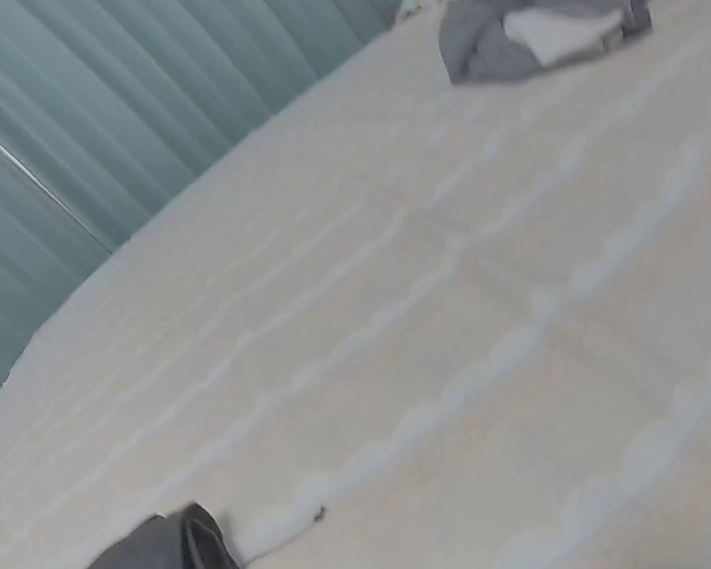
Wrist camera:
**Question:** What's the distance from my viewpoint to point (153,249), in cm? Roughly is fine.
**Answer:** 80 cm.

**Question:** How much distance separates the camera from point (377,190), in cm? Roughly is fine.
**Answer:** 39 cm.

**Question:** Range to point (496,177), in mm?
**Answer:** 307 mm.

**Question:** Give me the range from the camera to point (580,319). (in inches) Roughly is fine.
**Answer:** 7 in.

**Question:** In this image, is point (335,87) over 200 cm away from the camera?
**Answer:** No.

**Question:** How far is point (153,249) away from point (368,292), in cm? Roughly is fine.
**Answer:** 67 cm.

